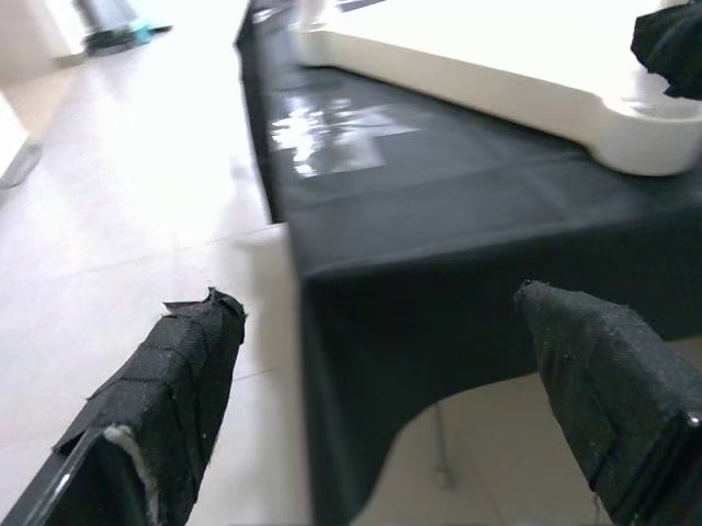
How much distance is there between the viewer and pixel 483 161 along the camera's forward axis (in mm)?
300

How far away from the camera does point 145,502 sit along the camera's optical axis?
0.217 feet

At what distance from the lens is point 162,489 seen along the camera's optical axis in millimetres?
69

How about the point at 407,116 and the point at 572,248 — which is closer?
the point at 572,248

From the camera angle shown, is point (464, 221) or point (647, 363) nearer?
point (647, 363)

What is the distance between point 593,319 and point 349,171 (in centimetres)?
24.0

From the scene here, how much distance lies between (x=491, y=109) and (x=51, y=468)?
36.6cm

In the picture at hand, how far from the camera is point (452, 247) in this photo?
23.6 cm

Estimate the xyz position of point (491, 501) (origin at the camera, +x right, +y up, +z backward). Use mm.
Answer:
(239, -409, -772)

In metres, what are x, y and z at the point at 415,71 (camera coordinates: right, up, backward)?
(0.055, 0.173, -0.398)

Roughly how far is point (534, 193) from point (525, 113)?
0.329ft

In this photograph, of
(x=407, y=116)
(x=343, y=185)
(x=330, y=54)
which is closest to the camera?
(x=343, y=185)

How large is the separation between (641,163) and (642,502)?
0.270 metres

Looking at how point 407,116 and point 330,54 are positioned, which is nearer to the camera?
point 407,116

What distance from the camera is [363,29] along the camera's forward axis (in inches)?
17.17

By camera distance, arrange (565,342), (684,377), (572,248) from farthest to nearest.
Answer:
1. (572,248)
2. (565,342)
3. (684,377)

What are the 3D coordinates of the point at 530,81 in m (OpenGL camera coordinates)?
(0.128, 0.134, -0.323)

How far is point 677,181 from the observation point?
0.264m

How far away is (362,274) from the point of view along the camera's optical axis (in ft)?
0.773

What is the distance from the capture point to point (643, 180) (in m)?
0.268

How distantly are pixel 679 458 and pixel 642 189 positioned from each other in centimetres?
24.4

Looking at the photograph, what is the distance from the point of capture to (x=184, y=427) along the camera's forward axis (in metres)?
0.073

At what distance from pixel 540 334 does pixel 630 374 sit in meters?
0.030
